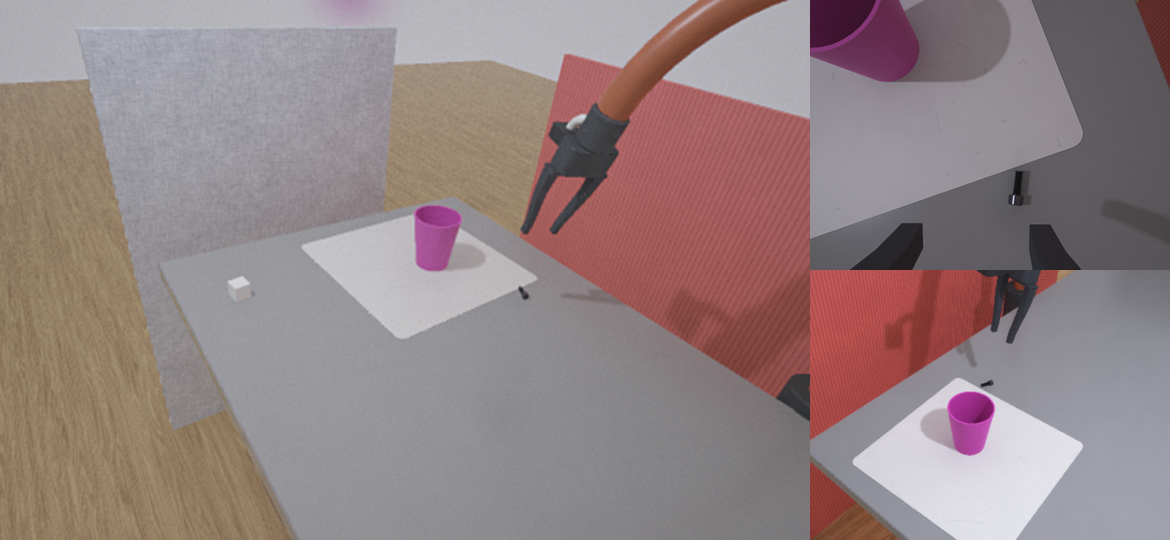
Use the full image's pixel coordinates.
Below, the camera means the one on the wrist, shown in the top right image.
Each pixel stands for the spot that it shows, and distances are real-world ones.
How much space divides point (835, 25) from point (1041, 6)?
0.583ft

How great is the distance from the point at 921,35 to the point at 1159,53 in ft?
2.345

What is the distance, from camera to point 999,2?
0.921ft

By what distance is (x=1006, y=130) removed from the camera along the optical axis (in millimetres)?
263

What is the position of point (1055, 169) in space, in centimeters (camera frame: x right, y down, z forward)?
(5.5, 2.9, 25.5)

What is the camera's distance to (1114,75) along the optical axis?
26.0 cm

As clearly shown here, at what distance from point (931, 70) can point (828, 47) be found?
10.3cm

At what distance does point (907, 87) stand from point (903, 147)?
0.183 ft

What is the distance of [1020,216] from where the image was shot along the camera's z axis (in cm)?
25.3

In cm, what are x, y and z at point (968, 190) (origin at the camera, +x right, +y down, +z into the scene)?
(-1.8, 4.7, 26.1)

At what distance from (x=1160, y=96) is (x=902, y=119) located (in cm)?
22.3

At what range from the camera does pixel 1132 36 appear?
263 mm

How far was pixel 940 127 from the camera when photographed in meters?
0.271

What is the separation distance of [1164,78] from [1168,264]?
15.0cm

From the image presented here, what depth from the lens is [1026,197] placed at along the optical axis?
0.255 metres

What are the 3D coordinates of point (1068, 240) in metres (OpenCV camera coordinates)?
(0.064, 0.086, 0.246)

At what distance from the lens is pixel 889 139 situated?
275 millimetres

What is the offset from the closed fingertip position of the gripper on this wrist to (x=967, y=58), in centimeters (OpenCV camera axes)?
(-1.5, -11.1, 15.2)

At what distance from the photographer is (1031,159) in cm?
25.8
